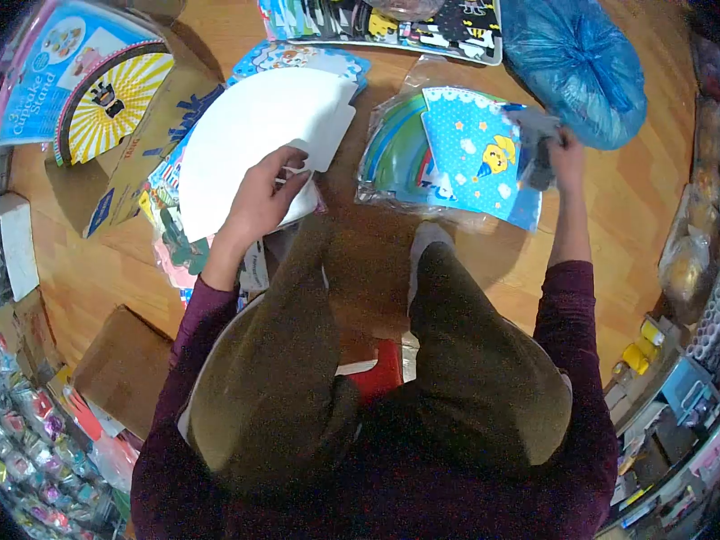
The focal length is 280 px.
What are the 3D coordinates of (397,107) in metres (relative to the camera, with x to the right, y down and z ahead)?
(0.063, -0.278, 0.413)

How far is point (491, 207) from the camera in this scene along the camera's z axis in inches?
18.92

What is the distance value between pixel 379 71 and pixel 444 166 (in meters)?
0.208

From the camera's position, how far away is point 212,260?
282 mm

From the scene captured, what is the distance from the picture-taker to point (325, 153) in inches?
15.37

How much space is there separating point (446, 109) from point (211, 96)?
42.7 centimetres

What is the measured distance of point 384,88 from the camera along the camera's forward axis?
0.409 m

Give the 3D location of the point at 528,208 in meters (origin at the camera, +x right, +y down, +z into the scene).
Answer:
(0.337, -0.124, 0.473)

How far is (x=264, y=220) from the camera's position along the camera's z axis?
0.939 ft

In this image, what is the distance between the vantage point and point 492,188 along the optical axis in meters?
0.464

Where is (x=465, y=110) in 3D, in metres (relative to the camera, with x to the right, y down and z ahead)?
(0.182, -0.278, 0.398)

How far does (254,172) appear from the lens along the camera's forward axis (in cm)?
27.9

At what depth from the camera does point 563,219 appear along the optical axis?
32.0 cm

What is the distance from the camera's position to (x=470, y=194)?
1.536 ft
